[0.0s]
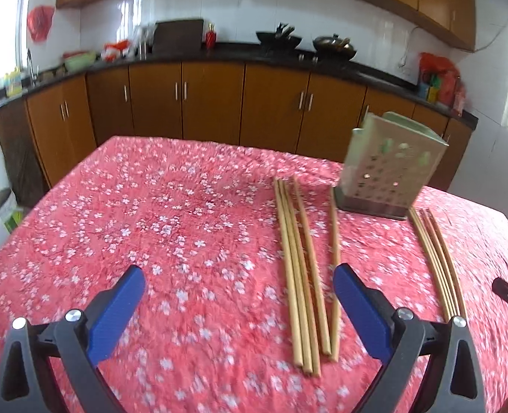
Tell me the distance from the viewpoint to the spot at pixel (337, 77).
112.6 centimetres.
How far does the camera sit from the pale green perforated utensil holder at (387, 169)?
26.1 centimetres.
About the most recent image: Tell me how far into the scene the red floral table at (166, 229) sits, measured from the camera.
24.4 centimetres.
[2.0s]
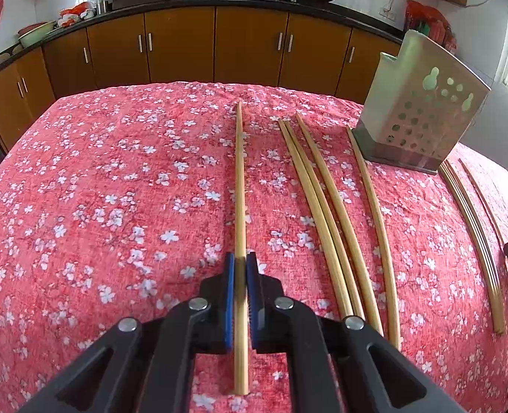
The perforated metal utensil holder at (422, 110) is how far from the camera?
15.9 centimetres.
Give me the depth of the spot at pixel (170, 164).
17.4 centimetres.
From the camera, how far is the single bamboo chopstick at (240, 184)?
16.5 centimetres.
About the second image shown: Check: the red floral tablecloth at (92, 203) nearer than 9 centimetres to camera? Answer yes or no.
No.
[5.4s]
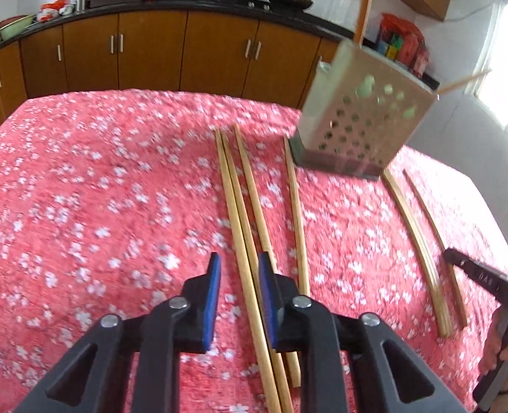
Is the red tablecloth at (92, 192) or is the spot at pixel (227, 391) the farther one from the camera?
The red tablecloth at (92, 192).
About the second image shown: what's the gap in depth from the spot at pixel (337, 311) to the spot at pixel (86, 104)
11.5 centimetres.
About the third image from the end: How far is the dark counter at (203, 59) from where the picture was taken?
109.0 centimetres.
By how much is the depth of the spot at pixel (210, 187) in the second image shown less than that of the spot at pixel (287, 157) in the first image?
24.2 centimetres.
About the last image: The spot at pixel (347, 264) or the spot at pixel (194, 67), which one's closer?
The spot at pixel (347, 264).
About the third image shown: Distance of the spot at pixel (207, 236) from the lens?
16.1 centimetres.
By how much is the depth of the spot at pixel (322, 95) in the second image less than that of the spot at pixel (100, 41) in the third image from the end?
103.4 centimetres.
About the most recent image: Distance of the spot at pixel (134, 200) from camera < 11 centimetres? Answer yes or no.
No.
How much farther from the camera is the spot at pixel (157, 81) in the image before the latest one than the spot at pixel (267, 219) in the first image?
81.5 centimetres.
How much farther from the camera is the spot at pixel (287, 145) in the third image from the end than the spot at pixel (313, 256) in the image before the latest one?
129.4 centimetres.
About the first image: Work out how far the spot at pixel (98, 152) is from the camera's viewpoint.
36.3 centimetres.
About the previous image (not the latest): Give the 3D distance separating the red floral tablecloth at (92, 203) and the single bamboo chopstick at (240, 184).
11.4 centimetres.
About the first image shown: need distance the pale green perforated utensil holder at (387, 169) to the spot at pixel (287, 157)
19.0 centimetres.
